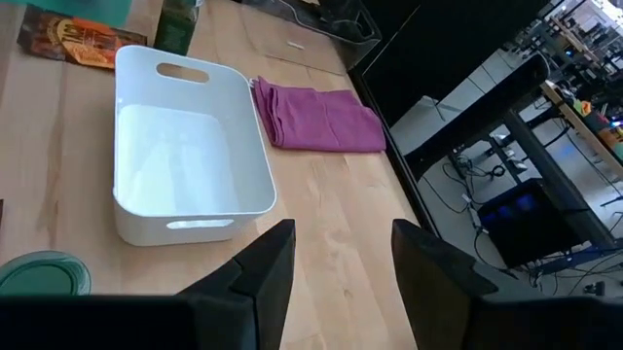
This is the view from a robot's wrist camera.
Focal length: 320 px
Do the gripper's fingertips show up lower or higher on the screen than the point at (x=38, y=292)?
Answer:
In the picture, the gripper's fingertips appear higher than the point at (x=38, y=292).
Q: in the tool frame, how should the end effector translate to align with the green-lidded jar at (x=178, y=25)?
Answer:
About 0.181 m left and 0.096 m up.
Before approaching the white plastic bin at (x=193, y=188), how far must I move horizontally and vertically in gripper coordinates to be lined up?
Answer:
The gripper should go 0.146 m left and 0.082 m down.
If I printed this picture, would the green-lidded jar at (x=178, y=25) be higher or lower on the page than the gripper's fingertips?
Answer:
In the picture, the green-lidded jar at (x=178, y=25) appears higher than the gripper's fingertips.
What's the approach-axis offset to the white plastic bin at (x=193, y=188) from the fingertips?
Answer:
0.234 m or so.
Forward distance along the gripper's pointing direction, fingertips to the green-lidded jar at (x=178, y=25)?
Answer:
0.343 m or so.
